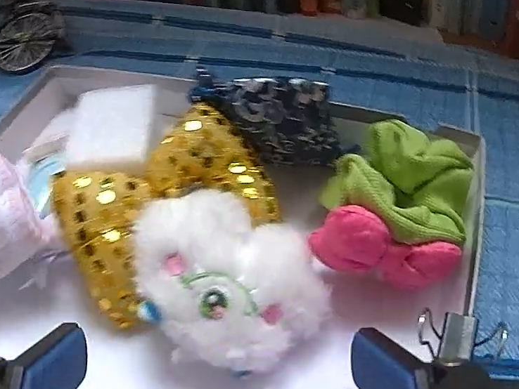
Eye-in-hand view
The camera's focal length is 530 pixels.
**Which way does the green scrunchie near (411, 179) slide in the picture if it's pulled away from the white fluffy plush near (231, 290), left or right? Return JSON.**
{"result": "right"}

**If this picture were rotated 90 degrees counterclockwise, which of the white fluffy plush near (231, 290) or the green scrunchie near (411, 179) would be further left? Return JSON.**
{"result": "the green scrunchie"}

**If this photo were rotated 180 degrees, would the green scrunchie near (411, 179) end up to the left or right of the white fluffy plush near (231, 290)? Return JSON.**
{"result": "left"}

